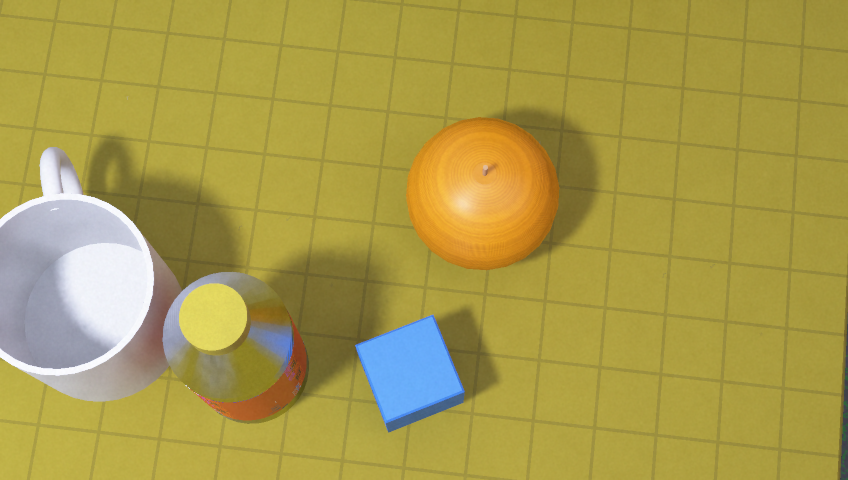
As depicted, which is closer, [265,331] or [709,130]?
[265,331]

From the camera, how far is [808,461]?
744mm

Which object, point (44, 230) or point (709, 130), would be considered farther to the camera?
point (709, 130)

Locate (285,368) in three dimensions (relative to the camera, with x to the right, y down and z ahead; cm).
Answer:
(-6.5, 6.1, 67.4)

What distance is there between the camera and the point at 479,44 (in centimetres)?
80.3

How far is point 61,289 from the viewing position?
0.766m

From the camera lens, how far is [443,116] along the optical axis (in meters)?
0.792

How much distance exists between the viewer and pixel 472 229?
709mm

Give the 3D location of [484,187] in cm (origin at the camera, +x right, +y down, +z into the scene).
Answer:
(3.0, -2.6, 70.6)

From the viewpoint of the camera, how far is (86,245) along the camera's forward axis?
0.771 meters

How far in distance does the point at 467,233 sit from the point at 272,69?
0.167 m

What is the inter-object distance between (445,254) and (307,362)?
95 mm

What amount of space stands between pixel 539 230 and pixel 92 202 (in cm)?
22.2

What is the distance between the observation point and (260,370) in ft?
2.141

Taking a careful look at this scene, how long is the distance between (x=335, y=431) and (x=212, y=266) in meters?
0.112

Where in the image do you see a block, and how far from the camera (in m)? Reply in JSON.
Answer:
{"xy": [410, 373], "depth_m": 0.714}

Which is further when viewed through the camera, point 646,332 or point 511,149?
point 646,332

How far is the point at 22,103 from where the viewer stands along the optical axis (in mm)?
796
